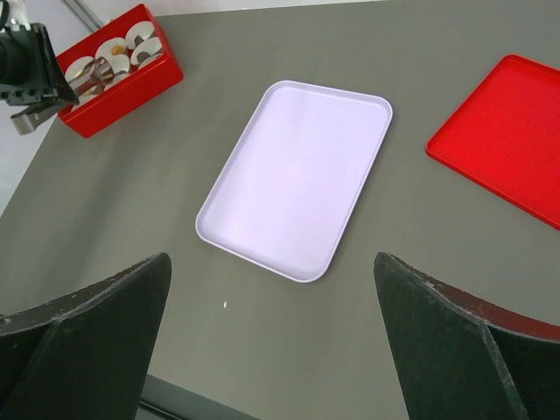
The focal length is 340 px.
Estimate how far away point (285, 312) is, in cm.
45.3
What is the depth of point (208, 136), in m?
0.61
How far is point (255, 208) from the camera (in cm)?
52.3
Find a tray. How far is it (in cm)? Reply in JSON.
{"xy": [278, 205], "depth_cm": 51.4}
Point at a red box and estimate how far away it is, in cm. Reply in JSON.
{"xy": [146, 82], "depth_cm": 65.8}
